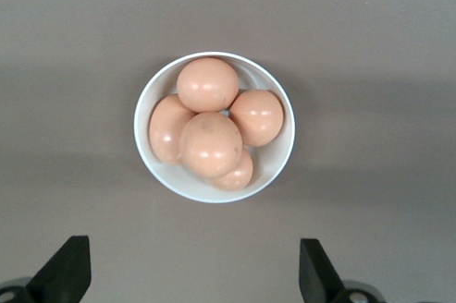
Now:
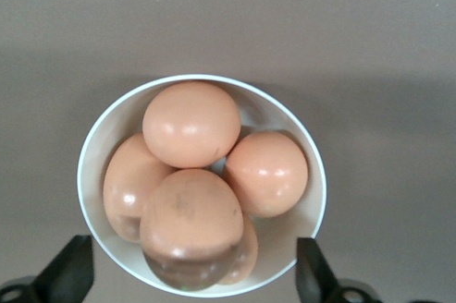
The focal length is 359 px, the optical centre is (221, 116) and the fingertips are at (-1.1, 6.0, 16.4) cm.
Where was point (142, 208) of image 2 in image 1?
[176, 141]
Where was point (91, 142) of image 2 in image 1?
[143, 98]
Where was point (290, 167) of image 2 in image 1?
[271, 110]
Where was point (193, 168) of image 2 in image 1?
[210, 111]
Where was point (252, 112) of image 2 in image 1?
[247, 79]
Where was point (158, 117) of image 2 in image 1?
[187, 80]
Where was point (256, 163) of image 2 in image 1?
[249, 107]
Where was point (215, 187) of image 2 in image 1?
[224, 119]
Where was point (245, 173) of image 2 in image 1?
[242, 114]
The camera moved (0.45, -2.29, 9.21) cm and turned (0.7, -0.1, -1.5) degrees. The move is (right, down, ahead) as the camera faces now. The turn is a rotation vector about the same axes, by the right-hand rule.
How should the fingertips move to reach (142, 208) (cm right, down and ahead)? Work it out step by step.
In image 1: (176, 141)
Lens distortion: small
Without the rotation = (176, 141) rotated by (-0.7, 0.1, 1.5) degrees = (176, 144)
Disparity in y = 144 − 208 = -64 px
Pixels from centre = 144 − 116 = 28 px
Depth = (focal length × move down − pixels from centre × move ahead) / disparity = (359 × (-2.29) − 28 × 9.21) / (-64) = (-822.11 − 257.88) / (-64) = -1079.99 / (-64) = 16.9 cm
Right of the camera = (x − centre x) × depth / focal length = (142 − 221) × 16.9 / 359 = -3.7 cm
Down from the camera = (y − centre y) × depth / focal length = (208 − 116) × 16.9 / 359 = 4.3 cm
Offset = (right, down, depth) − fingertips = (-3.7, 4.3, 16.9) − (-1.1, 6.0, 16.4) = (-2.6, -1.7, 0.5) cm
Between the fingers? maybe
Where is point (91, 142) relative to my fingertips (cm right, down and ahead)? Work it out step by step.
In image 1: (143, 98)
Lens distortion: small
Without the rotation = (143, 98) rotated by (-0.7, 0.1, 1.5) degrees = (144, 100)
Disparity in x = 144 − 91 = 53 px
Pixels from centre = 144 − 221 = -77 px
Depth = (focal length × move right − pixels from centre × move ahead) / disparity = (359 × 0.45 − (-77) × 9.21) / 53 = (161.55 − (-709.17)) / 53 = 870.72 / 53 = 16.4 cm
Right of the camera = (x − centre x) × depth / focal length = (91 − 221) × 16.4 / 359 = -5.9 cm
Down from the camera = (y − centre y) × depth / focal length = (142 − 116) × 16.4 / 359 = 1.2 cm
Offset = (right, down, depth) − fingertips = (-5.9, 1.2, 16.4) − (-1.1, 6.0, 16.4) = (-4.8, -4.8, 0.0) cm
Between the fingers? no
